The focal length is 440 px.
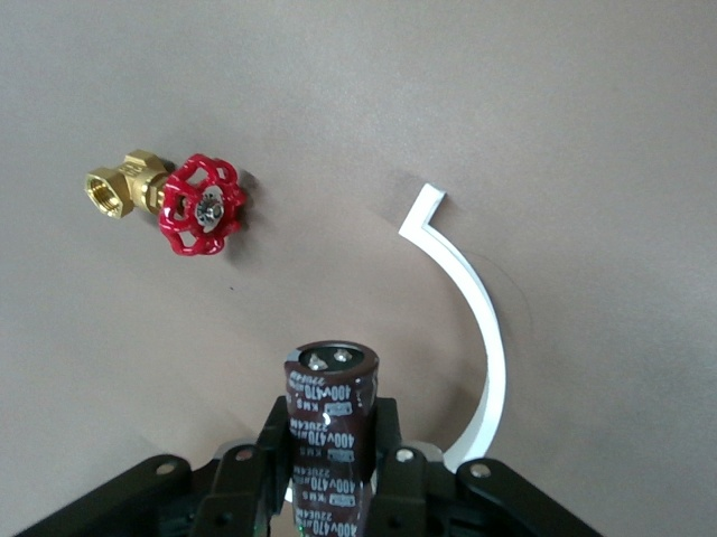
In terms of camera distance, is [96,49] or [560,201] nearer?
[560,201]

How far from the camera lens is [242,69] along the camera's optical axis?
0.23 m

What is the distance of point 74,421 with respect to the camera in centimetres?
29.0

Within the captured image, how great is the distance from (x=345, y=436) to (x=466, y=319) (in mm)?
110

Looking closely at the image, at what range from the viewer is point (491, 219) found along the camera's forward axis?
0.21 meters

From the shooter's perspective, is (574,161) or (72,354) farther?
(72,354)

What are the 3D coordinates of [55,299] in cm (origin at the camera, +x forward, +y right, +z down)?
(28.0, -19.9, 1.7)

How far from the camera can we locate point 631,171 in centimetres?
19.1

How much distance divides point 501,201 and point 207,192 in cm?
14.1

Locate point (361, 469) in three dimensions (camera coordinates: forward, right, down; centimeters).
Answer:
(13.1, 0.0, 6.0)

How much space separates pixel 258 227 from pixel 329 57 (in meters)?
0.10

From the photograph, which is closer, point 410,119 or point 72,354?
point 410,119

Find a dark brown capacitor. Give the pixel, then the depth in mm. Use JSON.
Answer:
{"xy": [332, 420], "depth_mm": 125}

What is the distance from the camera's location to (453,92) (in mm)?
204

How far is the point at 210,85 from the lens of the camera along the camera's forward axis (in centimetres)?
23.3

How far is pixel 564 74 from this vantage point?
7.55 inches

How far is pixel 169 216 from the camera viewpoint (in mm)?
195

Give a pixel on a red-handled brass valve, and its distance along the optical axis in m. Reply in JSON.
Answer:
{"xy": [201, 205], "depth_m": 0.207}

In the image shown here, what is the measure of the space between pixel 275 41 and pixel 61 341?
0.23 metres
